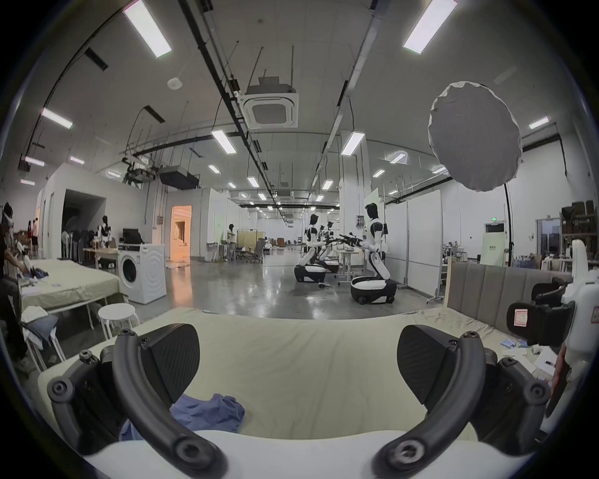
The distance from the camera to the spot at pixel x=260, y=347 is 69 cm.
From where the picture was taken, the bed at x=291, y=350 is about 69 cm away.
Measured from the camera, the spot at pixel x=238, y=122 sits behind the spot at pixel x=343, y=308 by 95 cm.
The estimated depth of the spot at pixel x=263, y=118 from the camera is 284 cm.
